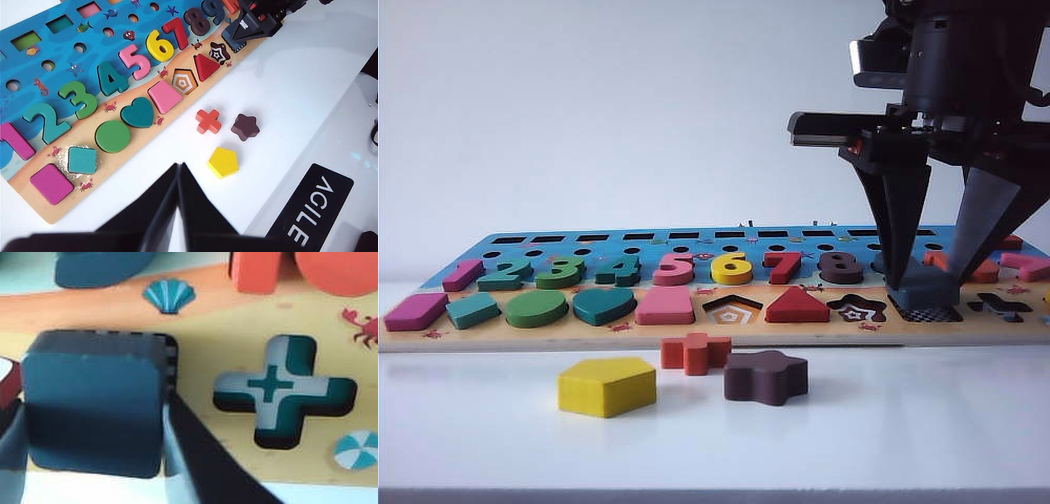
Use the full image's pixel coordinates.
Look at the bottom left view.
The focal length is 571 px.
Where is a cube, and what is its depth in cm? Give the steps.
Location: (97, 405)
Endpoints: (93, 473), (100, 331)
Size in pixels = √((100 − 93)² + (473 − 331)²) = 142 px
Real size ≈ 3.2 cm
Depth = focal length × real size ÷ size in pixels = 571 × 3.2 ÷ 142 = 12.9 cm
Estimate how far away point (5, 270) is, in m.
0.135
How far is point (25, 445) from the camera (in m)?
0.119
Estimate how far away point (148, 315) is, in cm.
13.8
